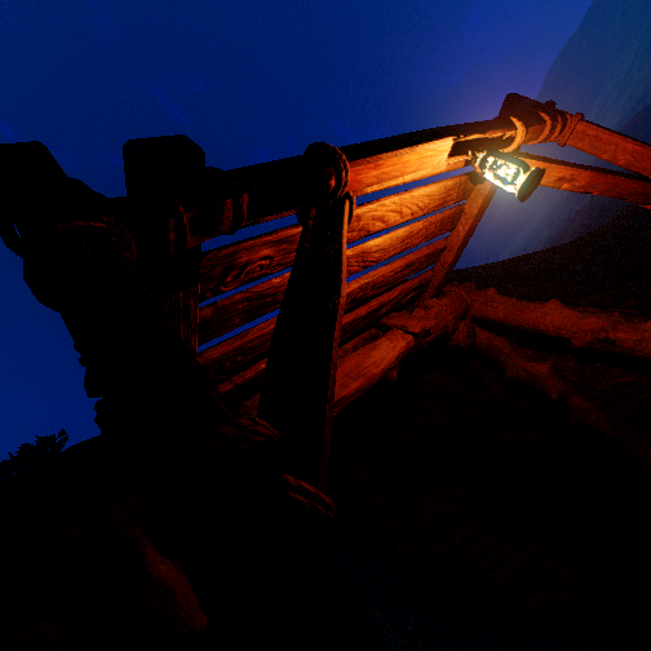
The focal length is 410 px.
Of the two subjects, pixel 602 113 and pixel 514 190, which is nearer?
pixel 514 190

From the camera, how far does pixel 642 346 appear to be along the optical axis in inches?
173

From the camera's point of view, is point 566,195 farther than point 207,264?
Yes

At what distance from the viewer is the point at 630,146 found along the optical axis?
13.1 ft

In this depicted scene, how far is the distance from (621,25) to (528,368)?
10324cm

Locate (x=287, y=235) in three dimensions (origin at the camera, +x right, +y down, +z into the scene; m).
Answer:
(-0.25, -0.58, 2.65)

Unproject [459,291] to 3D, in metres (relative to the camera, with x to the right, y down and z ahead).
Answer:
(1.75, -0.46, 5.54)

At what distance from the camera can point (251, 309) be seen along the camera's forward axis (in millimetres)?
2855

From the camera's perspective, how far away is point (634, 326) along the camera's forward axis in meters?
4.51

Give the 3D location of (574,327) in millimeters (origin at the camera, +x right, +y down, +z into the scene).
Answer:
(2792, 13, 4809)

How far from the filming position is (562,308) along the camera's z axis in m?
4.94

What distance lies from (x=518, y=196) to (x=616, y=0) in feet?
359

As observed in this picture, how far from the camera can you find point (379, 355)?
4417 millimetres

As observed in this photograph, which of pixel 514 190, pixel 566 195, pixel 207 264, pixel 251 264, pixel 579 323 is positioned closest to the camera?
pixel 207 264

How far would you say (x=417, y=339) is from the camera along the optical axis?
4.76 meters

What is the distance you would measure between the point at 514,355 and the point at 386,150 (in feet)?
13.3

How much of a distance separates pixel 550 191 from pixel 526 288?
287 ft

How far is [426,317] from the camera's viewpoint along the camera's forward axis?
5.06m

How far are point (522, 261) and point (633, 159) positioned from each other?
456 cm

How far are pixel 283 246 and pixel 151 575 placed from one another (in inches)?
82.7

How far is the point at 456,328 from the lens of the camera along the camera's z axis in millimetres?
5364

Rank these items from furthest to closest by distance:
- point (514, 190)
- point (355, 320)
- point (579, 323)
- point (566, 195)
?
point (566, 195) → point (579, 323) → point (355, 320) → point (514, 190)

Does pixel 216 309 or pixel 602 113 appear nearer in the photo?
pixel 216 309
